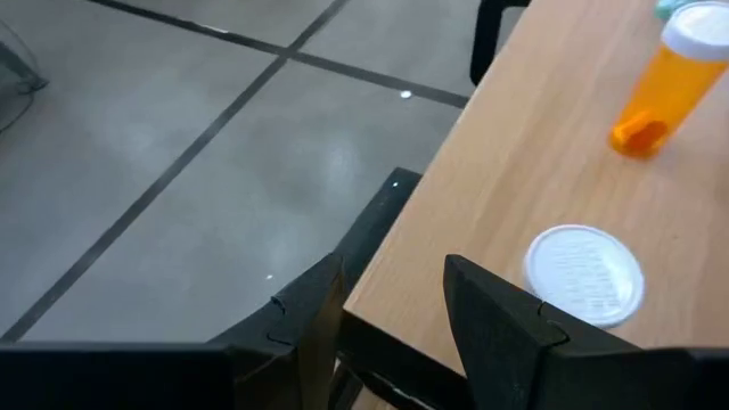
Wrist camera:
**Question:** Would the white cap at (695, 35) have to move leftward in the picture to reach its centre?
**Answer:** Yes

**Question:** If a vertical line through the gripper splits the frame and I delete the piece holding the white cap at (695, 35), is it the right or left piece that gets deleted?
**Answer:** Right

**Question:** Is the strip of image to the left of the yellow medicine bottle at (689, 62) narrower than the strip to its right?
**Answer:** No

